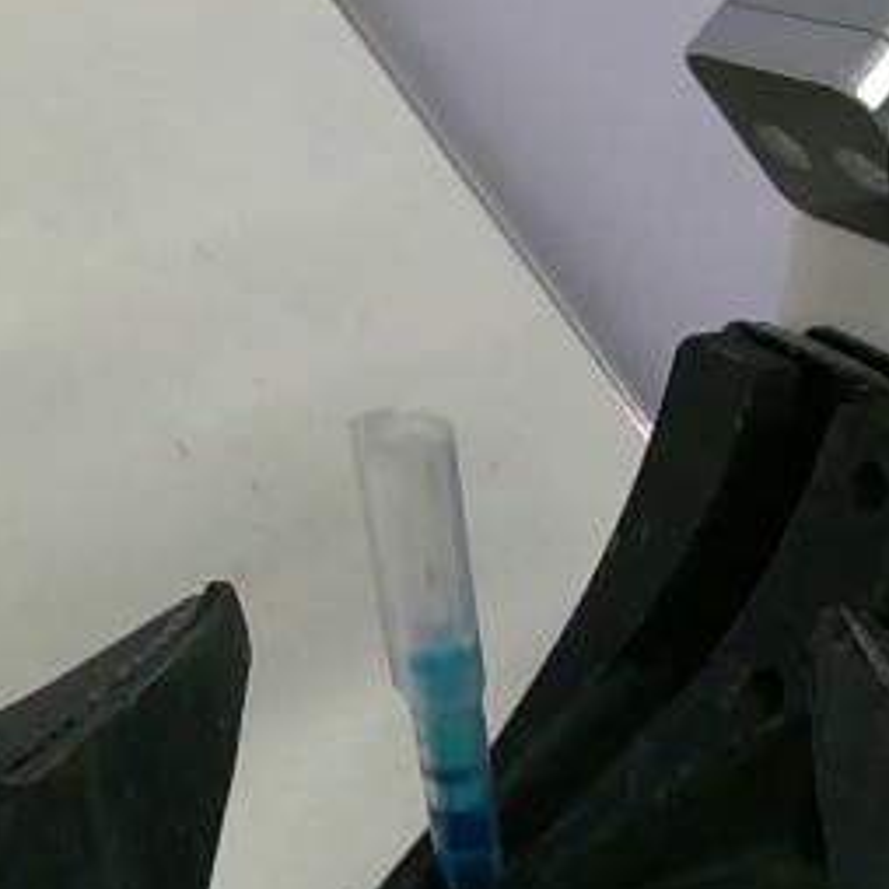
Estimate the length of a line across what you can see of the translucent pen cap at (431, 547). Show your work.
True size ≈ 1.2 cm
Opposite edges: (372, 556), (466, 543)
Apparent size = √((466 - 372)² + (556 - 543)²) = 95 px
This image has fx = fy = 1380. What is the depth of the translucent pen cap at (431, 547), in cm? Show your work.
Depth = focal length · true size / apparent size = 1380 · 1.2 / 95 = 17.4 cm
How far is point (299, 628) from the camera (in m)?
0.588
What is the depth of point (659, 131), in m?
0.824
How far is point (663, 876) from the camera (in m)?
0.199
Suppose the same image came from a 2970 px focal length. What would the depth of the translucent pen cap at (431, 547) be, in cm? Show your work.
Depth = focal length · true size / apparent size = 2970 · 1.2 / 95 = 37.5 cm
